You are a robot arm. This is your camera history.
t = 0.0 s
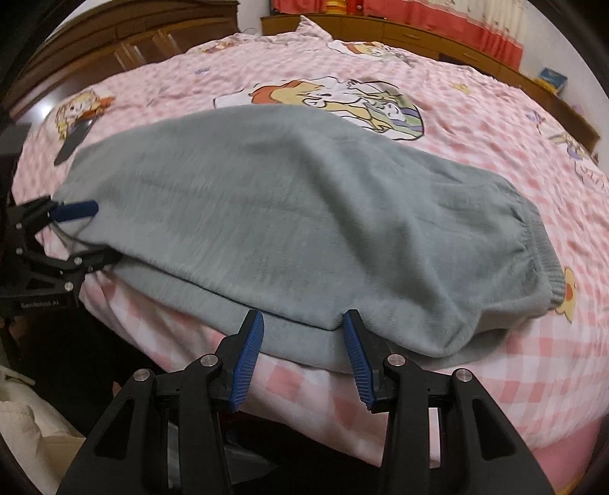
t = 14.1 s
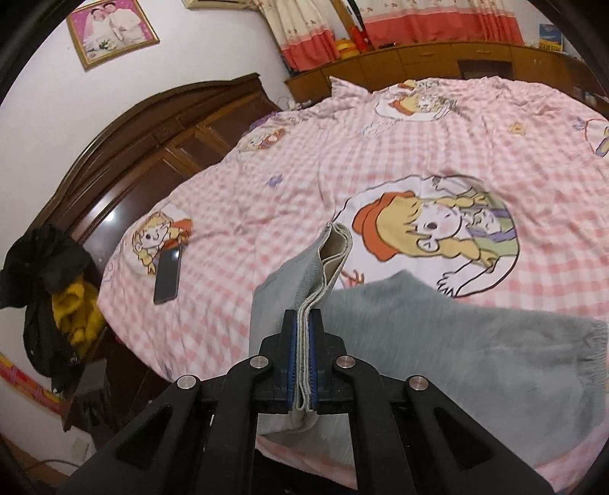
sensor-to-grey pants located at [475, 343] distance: 171 millimetres
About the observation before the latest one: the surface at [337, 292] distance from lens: 132 millimetres
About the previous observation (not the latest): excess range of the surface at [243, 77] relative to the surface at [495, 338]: 284 millimetres
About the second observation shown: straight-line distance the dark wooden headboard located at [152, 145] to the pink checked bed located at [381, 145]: 1081 millimetres
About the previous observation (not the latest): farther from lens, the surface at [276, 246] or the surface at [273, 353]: The surface at [276, 246]
